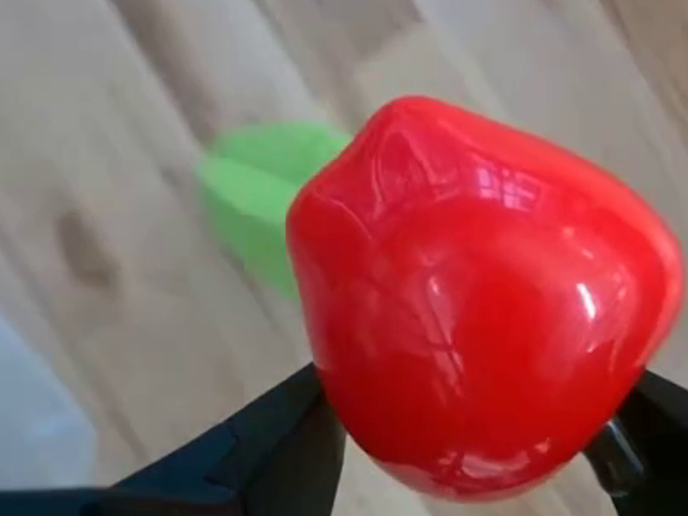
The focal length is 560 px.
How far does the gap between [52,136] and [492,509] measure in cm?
21.0

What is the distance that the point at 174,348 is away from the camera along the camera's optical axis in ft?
0.714

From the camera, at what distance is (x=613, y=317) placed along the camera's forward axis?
68mm

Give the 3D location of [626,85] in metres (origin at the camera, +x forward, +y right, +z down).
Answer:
(0.156, 0.083, -0.051)

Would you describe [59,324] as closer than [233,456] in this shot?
No

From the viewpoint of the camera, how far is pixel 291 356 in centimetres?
20.2

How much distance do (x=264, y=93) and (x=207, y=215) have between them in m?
0.047

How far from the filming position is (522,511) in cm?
17.8

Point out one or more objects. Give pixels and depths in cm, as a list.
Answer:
- red produce (479, 303): 6.9 cm

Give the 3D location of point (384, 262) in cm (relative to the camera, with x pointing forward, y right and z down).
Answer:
(7.5, 0.6, 0.1)

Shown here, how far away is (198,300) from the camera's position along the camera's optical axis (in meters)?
0.212

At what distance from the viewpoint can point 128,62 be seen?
0.693 feet

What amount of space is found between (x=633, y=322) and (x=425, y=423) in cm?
3.0

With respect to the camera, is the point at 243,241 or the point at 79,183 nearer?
the point at 243,241

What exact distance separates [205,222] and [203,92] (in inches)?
1.77

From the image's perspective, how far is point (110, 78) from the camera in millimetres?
214

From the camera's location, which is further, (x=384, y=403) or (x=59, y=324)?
(x=59, y=324)

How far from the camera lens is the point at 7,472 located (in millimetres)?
252
